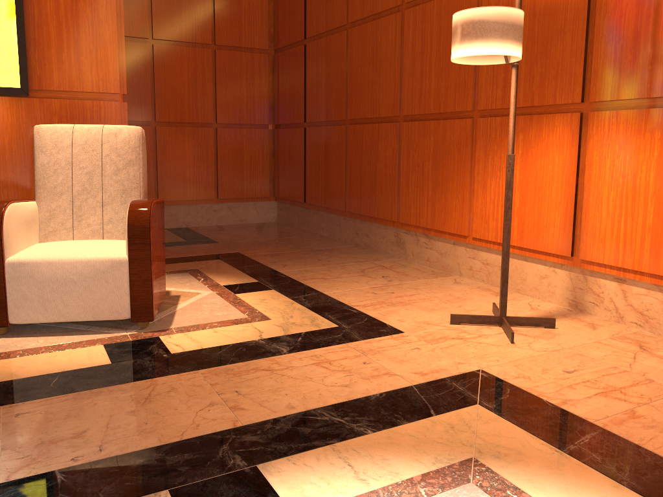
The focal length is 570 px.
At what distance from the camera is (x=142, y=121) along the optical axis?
224 inches

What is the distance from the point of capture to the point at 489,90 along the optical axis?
347 centimetres

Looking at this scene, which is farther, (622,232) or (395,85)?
(395,85)

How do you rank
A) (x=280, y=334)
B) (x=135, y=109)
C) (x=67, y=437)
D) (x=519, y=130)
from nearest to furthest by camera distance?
(x=67, y=437)
(x=280, y=334)
(x=519, y=130)
(x=135, y=109)

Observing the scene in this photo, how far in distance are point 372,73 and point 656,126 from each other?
2417 mm

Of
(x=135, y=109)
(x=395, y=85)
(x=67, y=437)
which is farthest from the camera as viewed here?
(x=135, y=109)

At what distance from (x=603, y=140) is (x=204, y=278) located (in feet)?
8.11

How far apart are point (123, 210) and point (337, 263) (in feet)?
5.72

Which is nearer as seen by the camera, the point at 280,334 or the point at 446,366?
the point at 446,366

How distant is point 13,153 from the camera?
129 inches

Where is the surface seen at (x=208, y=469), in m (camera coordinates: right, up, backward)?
(-0.33, -0.65, -1.54)

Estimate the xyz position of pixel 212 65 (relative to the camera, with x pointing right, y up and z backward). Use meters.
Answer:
(-1.24, 1.66, -5.93)

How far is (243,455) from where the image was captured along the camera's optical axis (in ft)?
5.29

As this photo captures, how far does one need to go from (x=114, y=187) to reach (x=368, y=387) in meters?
1.74

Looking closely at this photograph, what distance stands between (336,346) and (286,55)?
418cm

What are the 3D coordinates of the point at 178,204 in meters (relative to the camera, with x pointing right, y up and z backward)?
(-1.59, 0.22, -5.97)

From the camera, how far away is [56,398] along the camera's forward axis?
6.44ft

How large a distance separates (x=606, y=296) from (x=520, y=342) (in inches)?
26.2

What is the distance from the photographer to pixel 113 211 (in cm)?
298

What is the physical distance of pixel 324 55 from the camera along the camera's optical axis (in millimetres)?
5253

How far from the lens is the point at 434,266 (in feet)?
13.5

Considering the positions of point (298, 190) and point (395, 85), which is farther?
point (298, 190)

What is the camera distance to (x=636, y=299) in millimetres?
2772
